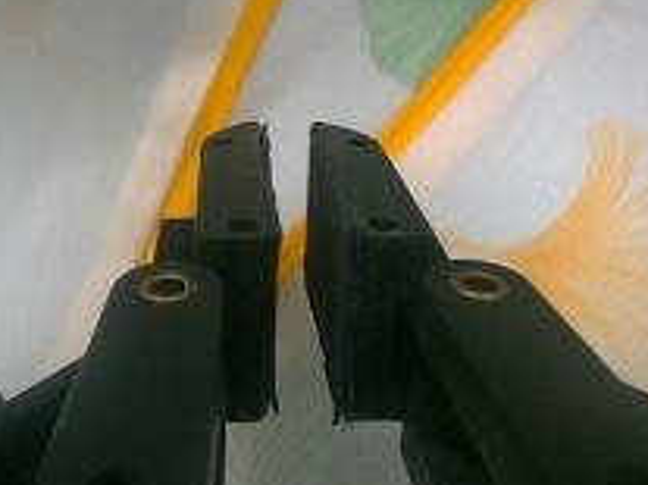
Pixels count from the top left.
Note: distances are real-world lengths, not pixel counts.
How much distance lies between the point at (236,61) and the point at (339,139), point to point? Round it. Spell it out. four centimetres
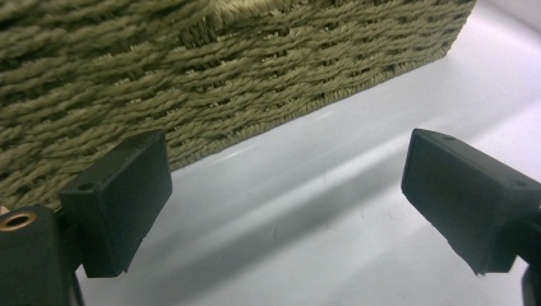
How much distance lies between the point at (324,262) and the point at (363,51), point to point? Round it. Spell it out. ten centimetres
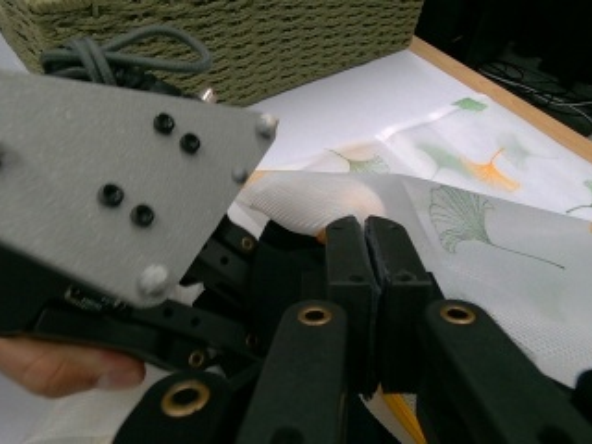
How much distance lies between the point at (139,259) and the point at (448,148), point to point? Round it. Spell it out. thirty-four centimetres
